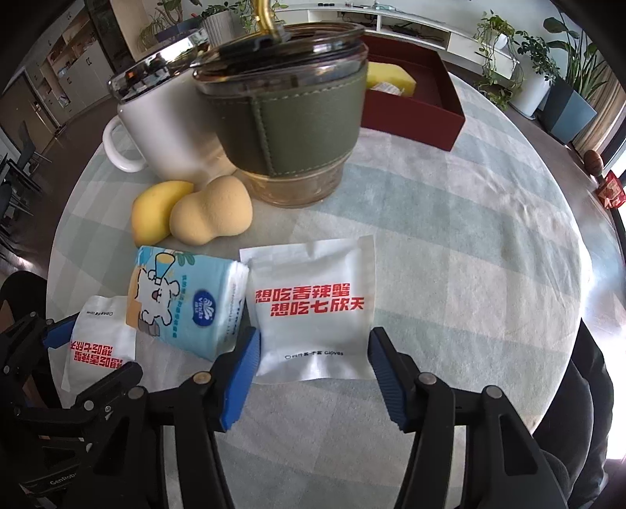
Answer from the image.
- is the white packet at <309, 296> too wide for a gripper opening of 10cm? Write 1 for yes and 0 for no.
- 0
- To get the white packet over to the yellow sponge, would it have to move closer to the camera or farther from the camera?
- farther
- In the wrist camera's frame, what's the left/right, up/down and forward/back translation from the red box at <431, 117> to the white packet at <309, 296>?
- left 10.1cm, down 14.2cm and back 2.8cm
